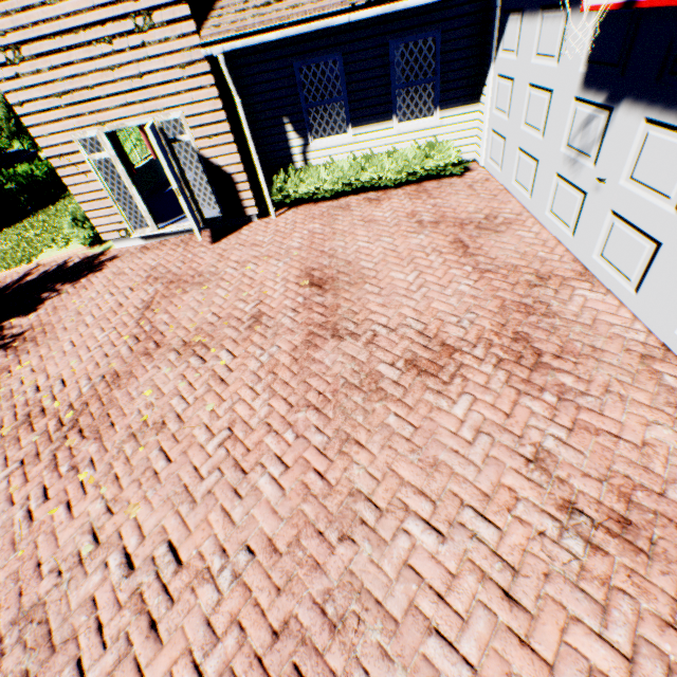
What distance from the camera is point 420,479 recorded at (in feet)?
9.91

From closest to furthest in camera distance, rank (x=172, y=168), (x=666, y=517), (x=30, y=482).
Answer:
(x=666, y=517)
(x=30, y=482)
(x=172, y=168)

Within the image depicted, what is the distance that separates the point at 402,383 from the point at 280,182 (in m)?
6.46

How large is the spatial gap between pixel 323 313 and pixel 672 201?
397cm

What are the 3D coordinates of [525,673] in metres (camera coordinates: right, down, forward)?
(1.13, 2.03, 2.05)

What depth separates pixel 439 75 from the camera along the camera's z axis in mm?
7219

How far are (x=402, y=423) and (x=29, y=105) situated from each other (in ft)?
30.6

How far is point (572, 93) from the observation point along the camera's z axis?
14.5ft

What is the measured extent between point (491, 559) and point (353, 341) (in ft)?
8.95

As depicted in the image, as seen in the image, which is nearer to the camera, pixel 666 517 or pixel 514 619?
pixel 514 619

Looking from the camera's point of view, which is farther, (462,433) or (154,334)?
(154,334)

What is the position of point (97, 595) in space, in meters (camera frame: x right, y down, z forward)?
(-2.02, 2.15, 2.84)

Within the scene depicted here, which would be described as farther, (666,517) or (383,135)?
(383,135)

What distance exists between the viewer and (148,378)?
15.6ft

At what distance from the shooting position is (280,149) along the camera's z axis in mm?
8250

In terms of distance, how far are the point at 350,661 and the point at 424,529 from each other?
3.24 ft

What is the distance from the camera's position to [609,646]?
2.07 m

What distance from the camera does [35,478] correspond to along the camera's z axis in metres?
3.86

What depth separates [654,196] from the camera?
337 cm

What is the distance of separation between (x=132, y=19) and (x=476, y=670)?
9568mm

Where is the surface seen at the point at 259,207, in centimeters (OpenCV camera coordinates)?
(-194, -321, 831)

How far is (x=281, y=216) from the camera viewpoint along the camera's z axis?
828cm

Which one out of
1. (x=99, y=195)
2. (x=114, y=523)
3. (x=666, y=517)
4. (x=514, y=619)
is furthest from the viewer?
(x=99, y=195)
